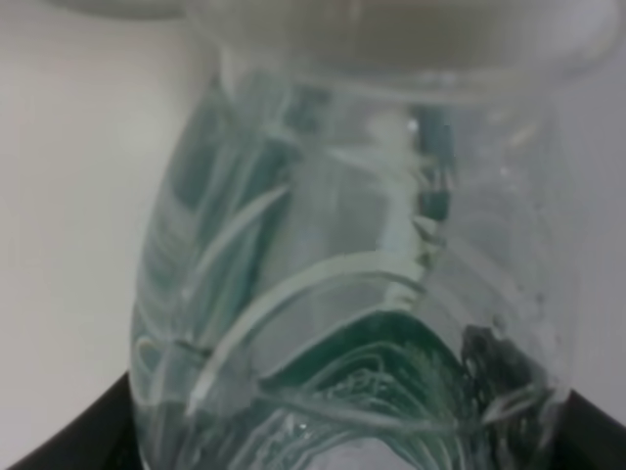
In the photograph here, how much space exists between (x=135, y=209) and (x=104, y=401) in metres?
0.138

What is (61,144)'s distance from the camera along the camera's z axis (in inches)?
7.25

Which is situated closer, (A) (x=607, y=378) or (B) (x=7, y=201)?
(B) (x=7, y=201)

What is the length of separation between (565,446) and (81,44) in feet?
0.549

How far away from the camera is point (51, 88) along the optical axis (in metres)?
0.177

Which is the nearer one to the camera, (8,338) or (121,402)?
(121,402)

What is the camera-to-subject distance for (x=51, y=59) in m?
0.176

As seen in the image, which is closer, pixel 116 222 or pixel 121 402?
pixel 121 402

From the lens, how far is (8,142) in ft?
0.554

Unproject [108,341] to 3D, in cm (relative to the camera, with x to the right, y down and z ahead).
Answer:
(-8.8, 4.5, 25.5)

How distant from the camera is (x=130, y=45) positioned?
192mm

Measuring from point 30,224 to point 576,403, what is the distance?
0.165 meters

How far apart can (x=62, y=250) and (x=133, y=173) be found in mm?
36

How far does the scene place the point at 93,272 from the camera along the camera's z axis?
8.83 inches

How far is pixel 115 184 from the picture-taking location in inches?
8.22

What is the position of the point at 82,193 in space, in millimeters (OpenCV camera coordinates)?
(-77, -14, 200)

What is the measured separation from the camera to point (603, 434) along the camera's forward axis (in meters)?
0.084
